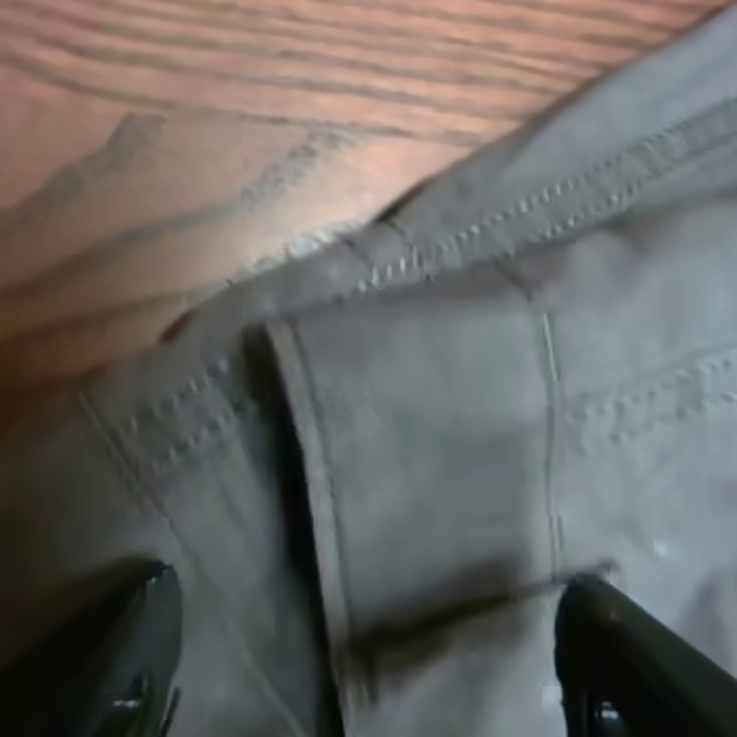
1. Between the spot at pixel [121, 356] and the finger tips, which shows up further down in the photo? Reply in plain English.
The finger tips are further down in the photo.
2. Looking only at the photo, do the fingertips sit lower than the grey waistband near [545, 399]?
Yes.
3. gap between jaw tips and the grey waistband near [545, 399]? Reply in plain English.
Measured at the fingertips, my distance to the grey waistband near [545, 399] is 4 cm.
